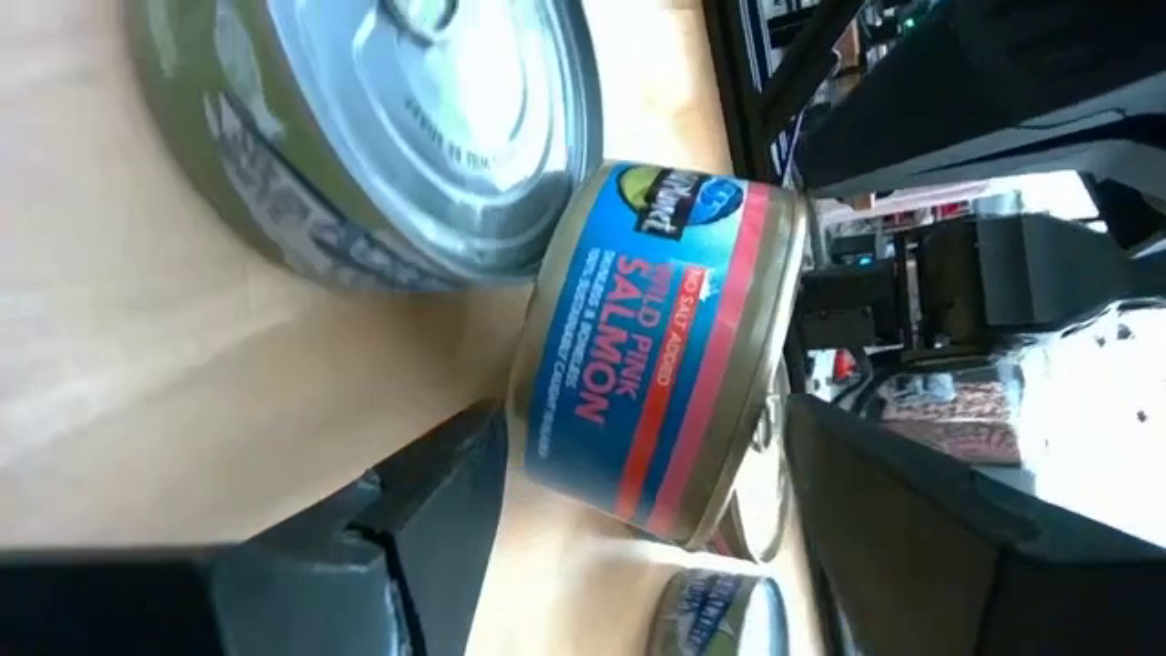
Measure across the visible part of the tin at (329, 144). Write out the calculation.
Actual size: about 8.4 cm
Edge pixels: (170, 144), (600, 144)
Apparent size = 600 - 170 = 430 px
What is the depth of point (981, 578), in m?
0.060
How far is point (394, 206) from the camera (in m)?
0.087
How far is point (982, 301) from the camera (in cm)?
33.6
